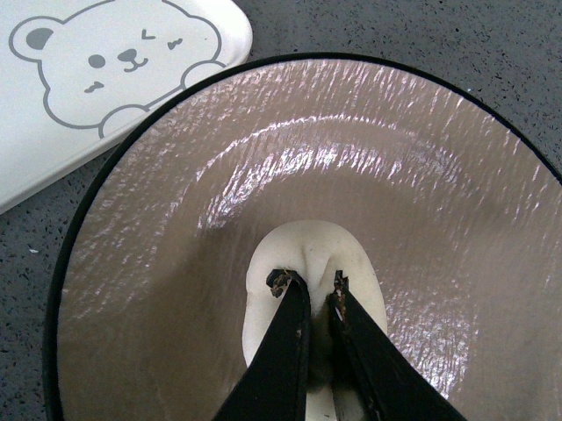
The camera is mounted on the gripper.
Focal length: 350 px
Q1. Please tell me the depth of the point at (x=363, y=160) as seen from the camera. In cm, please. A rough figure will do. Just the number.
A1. 16

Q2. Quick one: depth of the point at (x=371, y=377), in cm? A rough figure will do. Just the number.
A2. 6

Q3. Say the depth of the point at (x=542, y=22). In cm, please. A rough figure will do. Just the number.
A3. 26

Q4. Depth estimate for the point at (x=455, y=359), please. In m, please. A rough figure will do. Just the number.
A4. 0.14

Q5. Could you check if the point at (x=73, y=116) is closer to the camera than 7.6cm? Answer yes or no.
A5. no

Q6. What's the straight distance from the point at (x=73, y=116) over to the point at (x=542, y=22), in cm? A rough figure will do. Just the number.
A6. 32

